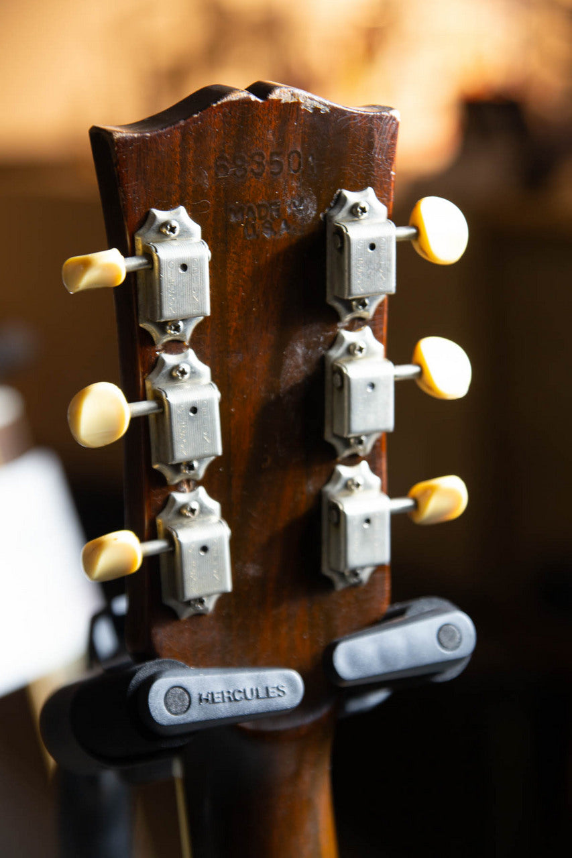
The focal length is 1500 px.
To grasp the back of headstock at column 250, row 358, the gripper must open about 6.8 centimeters.
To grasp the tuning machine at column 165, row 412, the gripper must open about 3.8 centimeters.
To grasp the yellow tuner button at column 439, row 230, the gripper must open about 1.5 centimeters.
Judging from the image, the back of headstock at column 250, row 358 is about 16.1 centimeters long.
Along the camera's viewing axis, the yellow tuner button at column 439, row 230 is 38.8 centimeters out.
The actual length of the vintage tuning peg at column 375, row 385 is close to 3.9 centimeters.
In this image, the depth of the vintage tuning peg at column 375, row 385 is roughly 39.4 centimeters.
